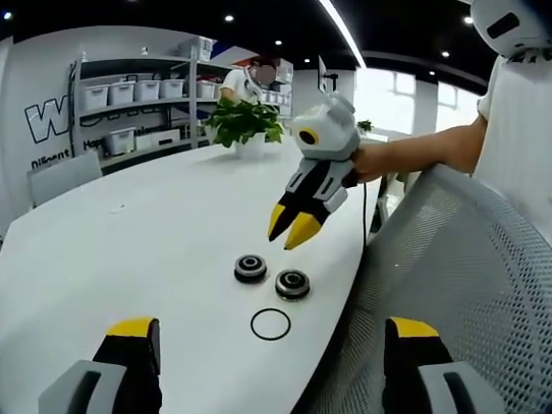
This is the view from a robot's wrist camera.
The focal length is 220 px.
Q: The spot at 164,313 is how far from the camera?
[A] 34.1 centimetres [B] 21.2 centimetres
A: B
Q: Which is further off, the spot at 114,284 or the spot at 245,406?
[A] the spot at 114,284 [B] the spot at 245,406
A: A
Q: Find the distance between the spot at 353,67 and the camera.
[A] 210.4 centimetres [B] 447.9 centimetres
A: B
Q: How far are the spot at 164,313 and the spot at 403,110 from each other?
[A] 369.7 centimetres [B] 584.7 centimetres [C] 233.7 centimetres [D] 924.8 centimetres
A: B
Q: If I'm looking through this camera, how far away is the spot at 223,397?
[A] 23.4 centimetres [B] 13.0 centimetres [C] 42.2 centimetres
A: B
Q: What's the z-distance of the spot at 435,94 from the camera?
[A] 373.4 centimetres [B] 598.3 centimetres
A: A
Q: What distance separates the spot at 403,110 from the camera?
[A] 855.4 centimetres [B] 430.4 centimetres [C] 3379.5 centimetres [D] 1700.3 centimetres
A: B
